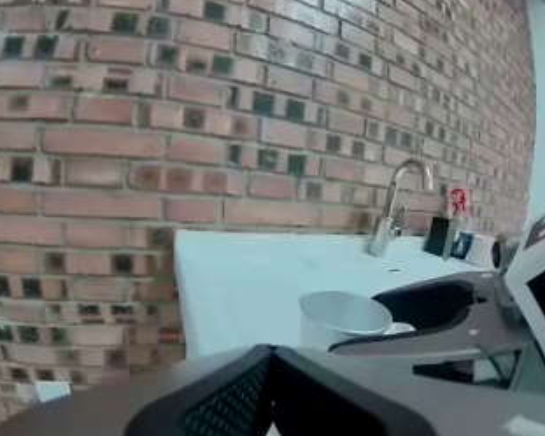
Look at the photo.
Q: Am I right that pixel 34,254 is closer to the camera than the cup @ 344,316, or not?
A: No.
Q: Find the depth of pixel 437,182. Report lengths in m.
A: Around 0.821 m.
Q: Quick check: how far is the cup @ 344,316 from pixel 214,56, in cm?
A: Around 52.9 cm.
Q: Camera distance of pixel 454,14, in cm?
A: Around 74.4 cm.
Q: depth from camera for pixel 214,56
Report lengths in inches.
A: Around 19.2 in.
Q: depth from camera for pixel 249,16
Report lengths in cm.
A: Around 49.4 cm.
